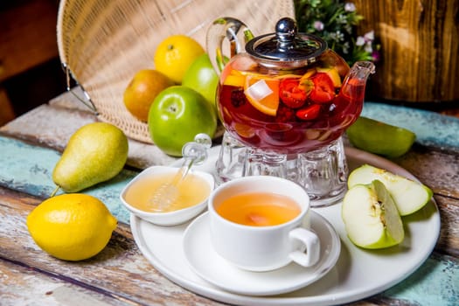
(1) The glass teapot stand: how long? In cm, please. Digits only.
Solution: 13.5
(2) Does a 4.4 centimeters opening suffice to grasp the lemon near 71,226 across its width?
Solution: No
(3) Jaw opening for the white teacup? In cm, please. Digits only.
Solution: 8.6
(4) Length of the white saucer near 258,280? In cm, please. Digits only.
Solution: 13.6
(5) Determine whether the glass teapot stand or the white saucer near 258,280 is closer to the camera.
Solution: white saucer
